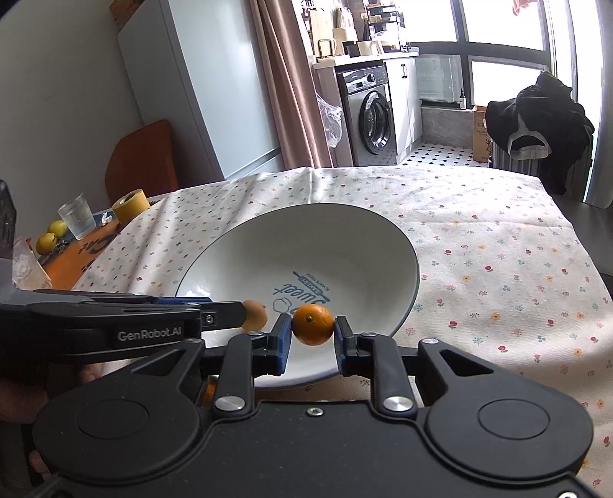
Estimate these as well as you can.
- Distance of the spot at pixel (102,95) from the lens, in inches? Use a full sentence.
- The spot at pixel (102,95) sits 35.9 inches from the camera.
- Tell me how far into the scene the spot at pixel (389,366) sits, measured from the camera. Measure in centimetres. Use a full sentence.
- Relative to the camera, the spot at pixel (389,366) sits at a depth of 7.4 centimetres.
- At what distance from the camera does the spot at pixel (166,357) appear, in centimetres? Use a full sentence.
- The spot at pixel (166,357) appears at a camera distance of 7.6 centimetres.
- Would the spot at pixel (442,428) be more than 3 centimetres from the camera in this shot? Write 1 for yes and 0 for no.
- 1
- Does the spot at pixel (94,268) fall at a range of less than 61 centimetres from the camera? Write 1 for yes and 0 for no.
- 1
